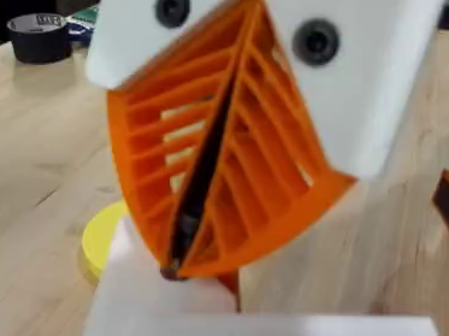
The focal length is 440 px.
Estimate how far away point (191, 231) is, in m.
0.149
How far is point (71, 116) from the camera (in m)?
0.546
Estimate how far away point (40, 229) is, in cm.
38.7
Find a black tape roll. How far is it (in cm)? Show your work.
Position in the image: (37, 29)
Endpoints: (13, 43), (67, 33)
Apparent span = √((67 - 13)² + (43 - 33)²) = 55 px
True span ≈ 7.8 cm
Distance from the camera = focal length × true span / apparent span = 440 × 7.8 / 55 = 62.4 cm
